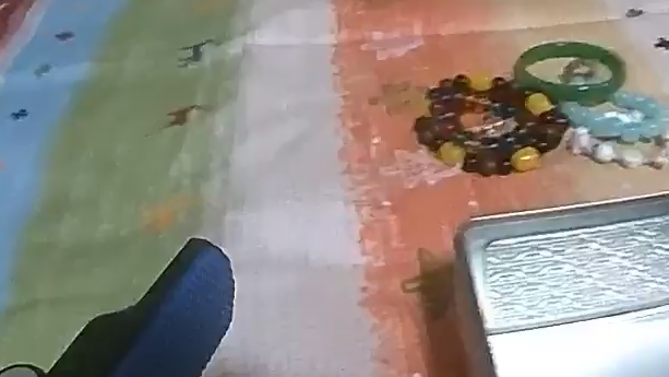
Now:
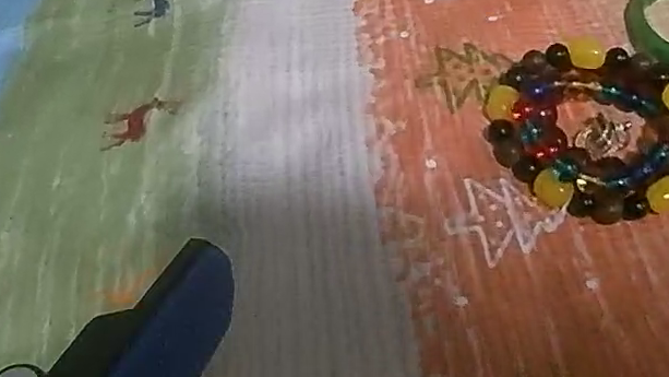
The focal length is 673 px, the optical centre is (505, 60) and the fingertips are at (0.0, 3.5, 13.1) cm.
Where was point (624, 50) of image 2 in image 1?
[504, 78]
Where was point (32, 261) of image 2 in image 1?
[99, 191]
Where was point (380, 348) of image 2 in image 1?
[334, 228]
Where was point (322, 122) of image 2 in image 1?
[307, 121]
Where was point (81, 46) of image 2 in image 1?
[134, 77]
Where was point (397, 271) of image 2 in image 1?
[348, 189]
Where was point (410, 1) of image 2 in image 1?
[369, 59]
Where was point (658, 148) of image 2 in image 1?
[521, 131]
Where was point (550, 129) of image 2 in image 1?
[453, 122]
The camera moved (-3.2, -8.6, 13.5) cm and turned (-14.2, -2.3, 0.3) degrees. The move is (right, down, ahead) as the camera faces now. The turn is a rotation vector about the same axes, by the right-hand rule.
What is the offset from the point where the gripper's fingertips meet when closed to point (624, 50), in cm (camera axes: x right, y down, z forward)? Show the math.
Match in image 1: (504, 78)
Lens distortion: small
Without the rotation = (504, 78) rotated by (14.2, 2.3, -0.3) degrees = (531, -91)
Shift in y = -91 - 50 = -141 px
Pixels from centre = -91 - 60 = -151 px
Depth = (focal length * move down - pixels from centre * move ahead) / shift = (673 * (-8.6) - (-151) * 13.5) / (-141) = (-5787.8 - (-2038.5)) / (-141) = -3749.3 / (-141) = 26.6 cm
Right of the camera = (x - centre x) * depth / focal length = (624 - 505) * 26.6 / 673 = 4.7 cm
Down from the camera = (y - centre y) * depth / focal length = (50 - 60) * 26.6 / 673 = -0.4 cm
Offset = (right, down, depth) - fingertips = (4.7, -0.4, 26.6) - (0.0, 3.5, 13.1) = (4.7, -3.9, 13.5) cm
Between the fingers? no
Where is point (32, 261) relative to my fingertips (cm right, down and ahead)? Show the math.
Match in image 1: (99, 191)
Lens distortion: too large to triangulate
Depth: about 20.1 cm
Right of the camera: about -18.1 cm
Down from the camera: about 7.7 cm
Offset = (right, down, depth) - fingertips = (-18.1, 7.7, 20.1) - (0.0, 3.5, 13.1) = (-18.1, 4.2, 7.0) cm
Between the fingers? no
